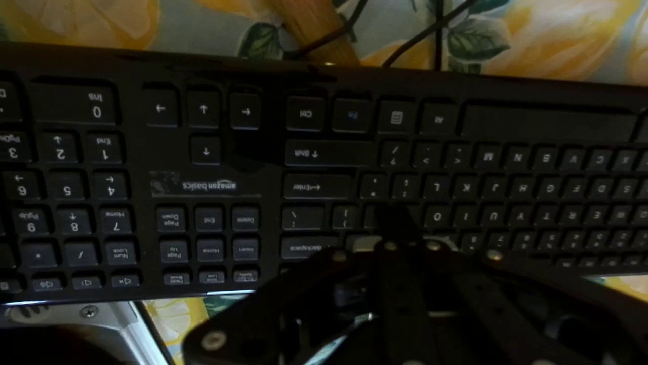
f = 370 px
| object length the Shift key at (329, 153) (centimeters) | 4.8 |
| width of the Shift key at (329, 153) in scene (centimeters) | 1.4 |
| measured depth of the Shift key at (329, 153) (centimeters) | 19.8 |
